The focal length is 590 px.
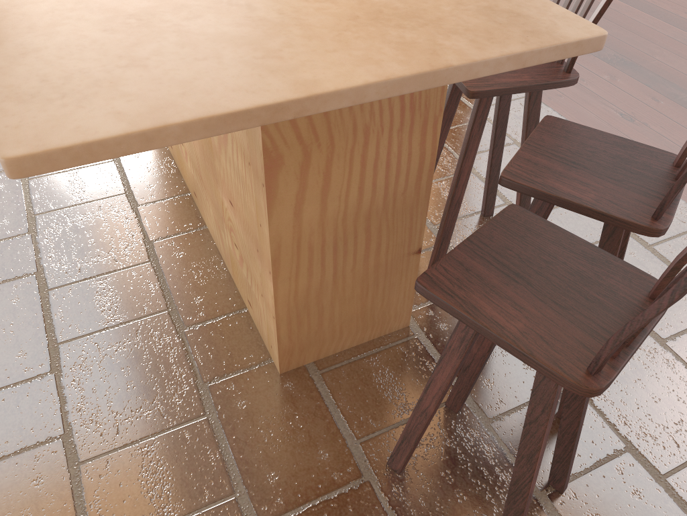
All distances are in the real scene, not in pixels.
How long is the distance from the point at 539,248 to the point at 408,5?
2.05ft

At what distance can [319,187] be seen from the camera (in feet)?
5.37

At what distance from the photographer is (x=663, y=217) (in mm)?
1455

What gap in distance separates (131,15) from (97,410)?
1.31m

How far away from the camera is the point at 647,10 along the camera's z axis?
4771 millimetres

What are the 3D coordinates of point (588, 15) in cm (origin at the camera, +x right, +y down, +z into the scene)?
(192, -190, 467)

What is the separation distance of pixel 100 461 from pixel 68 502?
14cm

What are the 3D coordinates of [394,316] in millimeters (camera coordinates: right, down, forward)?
(188, 218, 2211)

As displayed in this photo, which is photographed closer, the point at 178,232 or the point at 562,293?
the point at 562,293

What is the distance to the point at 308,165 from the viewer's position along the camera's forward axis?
1573mm

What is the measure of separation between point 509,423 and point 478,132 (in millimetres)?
1010

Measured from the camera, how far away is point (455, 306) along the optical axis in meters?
1.22

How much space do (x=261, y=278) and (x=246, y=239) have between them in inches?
5.6

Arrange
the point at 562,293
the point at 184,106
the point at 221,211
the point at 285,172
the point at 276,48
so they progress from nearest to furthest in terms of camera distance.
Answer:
the point at 184,106
the point at 276,48
the point at 562,293
the point at 285,172
the point at 221,211

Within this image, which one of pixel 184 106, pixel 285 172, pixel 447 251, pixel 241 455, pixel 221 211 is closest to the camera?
pixel 184 106

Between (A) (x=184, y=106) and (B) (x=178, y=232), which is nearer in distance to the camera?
(A) (x=184, y=106)

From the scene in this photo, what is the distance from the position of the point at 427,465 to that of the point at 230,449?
629 millimetres

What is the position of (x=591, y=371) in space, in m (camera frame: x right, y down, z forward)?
(0.46, 0.21, 1.10)

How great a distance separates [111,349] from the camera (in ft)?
7.14

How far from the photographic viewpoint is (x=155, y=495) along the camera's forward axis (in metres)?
1.79

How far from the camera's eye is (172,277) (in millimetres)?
2455

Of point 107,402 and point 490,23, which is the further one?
point 107,402

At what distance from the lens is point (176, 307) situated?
91.9 inches
